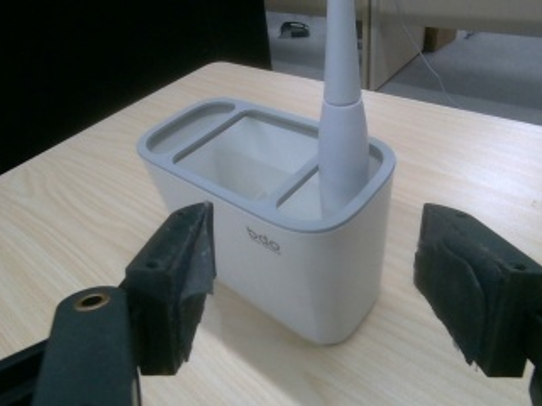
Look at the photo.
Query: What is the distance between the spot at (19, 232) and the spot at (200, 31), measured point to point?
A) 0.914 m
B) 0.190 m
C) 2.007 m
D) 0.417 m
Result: A
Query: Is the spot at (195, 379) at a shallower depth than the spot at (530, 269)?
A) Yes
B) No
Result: B
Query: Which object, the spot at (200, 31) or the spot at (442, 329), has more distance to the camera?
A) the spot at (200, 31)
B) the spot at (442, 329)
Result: A
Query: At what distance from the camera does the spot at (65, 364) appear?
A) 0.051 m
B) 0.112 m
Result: A
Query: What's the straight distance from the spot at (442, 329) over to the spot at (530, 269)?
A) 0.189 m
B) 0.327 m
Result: A
